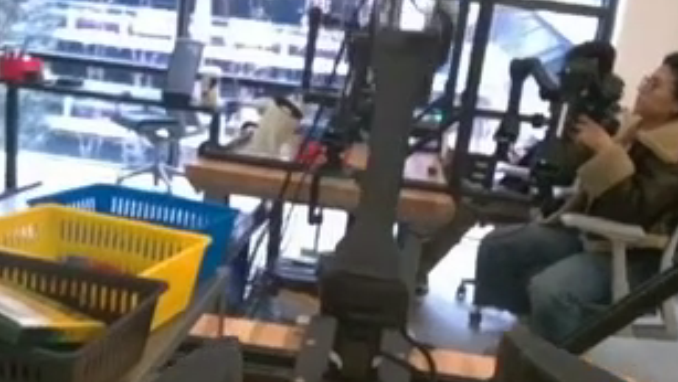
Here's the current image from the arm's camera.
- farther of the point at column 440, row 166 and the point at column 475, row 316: The point at column 475, row 316.
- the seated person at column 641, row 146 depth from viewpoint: 229 cm.
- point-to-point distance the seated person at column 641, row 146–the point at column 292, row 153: 110 cm.
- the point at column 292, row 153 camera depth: 224 cm.
